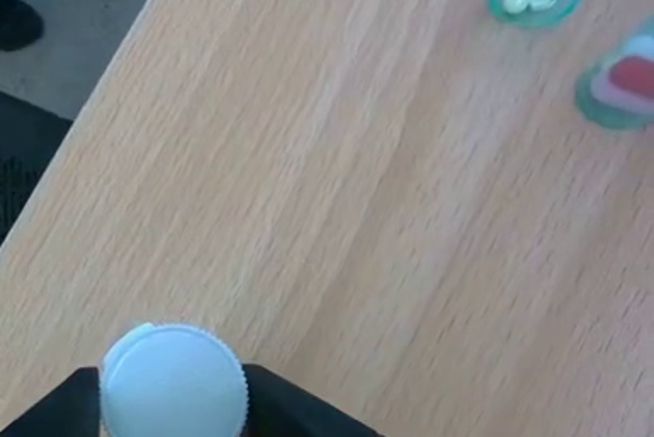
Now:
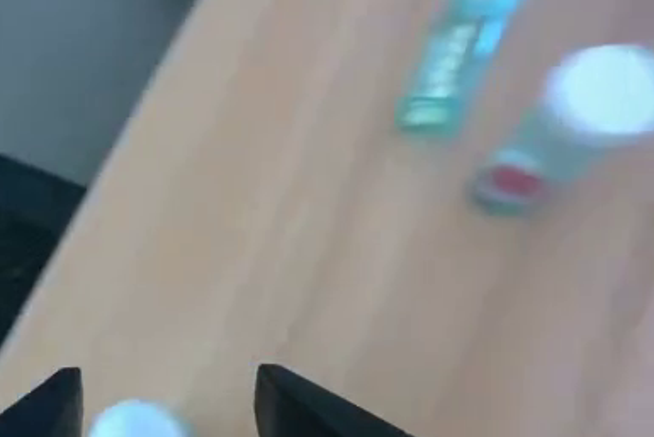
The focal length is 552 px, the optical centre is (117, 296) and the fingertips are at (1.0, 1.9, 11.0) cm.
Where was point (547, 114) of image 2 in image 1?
out of view
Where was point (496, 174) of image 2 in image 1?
[618, 67]
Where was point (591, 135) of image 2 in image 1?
out of view
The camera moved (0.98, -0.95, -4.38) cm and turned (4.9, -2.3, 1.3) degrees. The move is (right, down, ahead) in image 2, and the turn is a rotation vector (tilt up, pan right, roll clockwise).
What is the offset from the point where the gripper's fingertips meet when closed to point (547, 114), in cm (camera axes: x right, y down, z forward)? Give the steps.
In image 1: out of view, so can't triangulate
Depth by eye ≈ 14.8 cm
Right of the camera ≈ 11.7 cm
Down from the camera ≈ -4.9 cm
Offset = (right, down, depth) - fingertips = (11.7, -4.9, 14.8) - (1.0, 1.9, 11.0) = (10.7, -6.8, 3.8) cm
Is that point where the fingertips would close? no
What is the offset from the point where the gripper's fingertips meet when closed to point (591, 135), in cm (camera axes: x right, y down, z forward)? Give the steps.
In image 1: out of view, so can't triangulate
Depth by eye ≈ 14.5 cm
Right of the camera ≈ 12.6 cm
Down from the camera ≈ -4.3 cm
Offset = (right, down, depth) - fingertips = (12.6, -4.3, 14.5) - (1.0, 1.9, 11.0) = (11.6, -6.2, 3.5) cm
Is that point where the fingertips would close? no
